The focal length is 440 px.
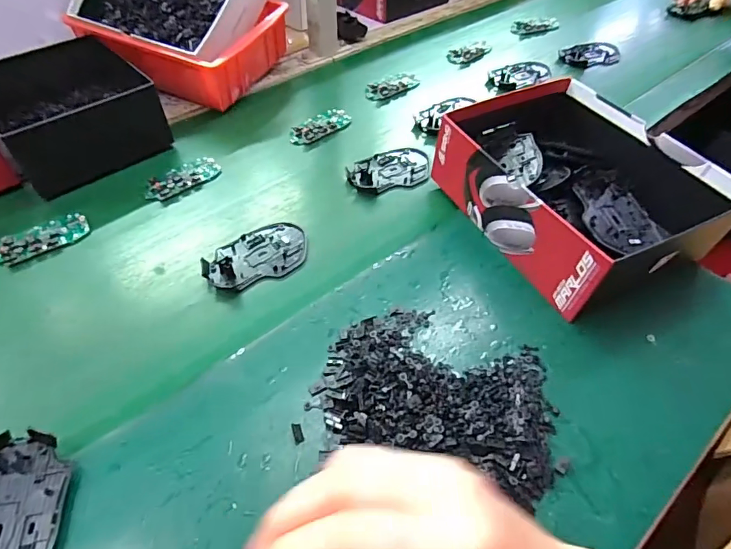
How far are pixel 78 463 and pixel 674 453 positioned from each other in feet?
1.50

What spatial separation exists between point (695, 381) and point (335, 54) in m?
0.69

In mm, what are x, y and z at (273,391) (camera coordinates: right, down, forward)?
(-79, 99, 378)

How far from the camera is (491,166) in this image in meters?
0.45

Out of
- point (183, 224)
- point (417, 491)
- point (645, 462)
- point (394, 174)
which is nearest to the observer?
point (417, 491)

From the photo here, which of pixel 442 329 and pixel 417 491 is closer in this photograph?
pixel 417 491

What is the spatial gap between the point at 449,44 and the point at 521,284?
1.848 ft

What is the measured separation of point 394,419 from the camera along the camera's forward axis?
355 millimetres

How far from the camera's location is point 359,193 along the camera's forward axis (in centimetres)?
55.1

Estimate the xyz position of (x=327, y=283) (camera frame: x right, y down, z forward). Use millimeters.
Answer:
(-40, 8, 453)

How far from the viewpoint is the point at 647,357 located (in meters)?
0.42

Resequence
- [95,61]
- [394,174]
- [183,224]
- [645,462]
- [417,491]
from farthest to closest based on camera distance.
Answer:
[95,61] → [394,174] → [183,224] → [645,462] → [417,491]

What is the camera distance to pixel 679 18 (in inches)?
35.84

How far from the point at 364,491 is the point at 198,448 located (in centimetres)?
23.3

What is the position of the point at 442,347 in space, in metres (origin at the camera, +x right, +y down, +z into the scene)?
(0.069, 0.065, 0.411)

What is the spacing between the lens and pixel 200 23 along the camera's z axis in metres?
0.61

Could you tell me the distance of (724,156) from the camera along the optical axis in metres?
0.99

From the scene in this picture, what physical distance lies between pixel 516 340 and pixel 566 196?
169 mm

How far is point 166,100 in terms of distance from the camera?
0.67 meters

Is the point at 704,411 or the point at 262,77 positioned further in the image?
the point at 262,77

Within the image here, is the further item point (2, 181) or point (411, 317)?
point (2, 181)

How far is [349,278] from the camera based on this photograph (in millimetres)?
456

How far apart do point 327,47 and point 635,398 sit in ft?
2.25
